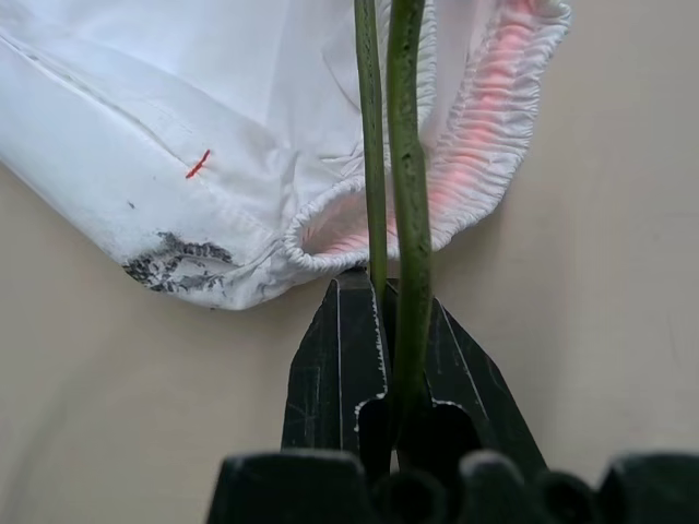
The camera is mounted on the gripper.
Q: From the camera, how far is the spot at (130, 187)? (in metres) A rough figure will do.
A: About 0.10 m.
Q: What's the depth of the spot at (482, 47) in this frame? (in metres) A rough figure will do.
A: About 0.11 m.
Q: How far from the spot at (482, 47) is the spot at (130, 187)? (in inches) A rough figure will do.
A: About 4 in.
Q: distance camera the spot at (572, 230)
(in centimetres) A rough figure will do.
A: About 14 cm.
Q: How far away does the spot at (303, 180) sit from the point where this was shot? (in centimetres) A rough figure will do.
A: About 11 cm.
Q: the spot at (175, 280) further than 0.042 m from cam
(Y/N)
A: Y.
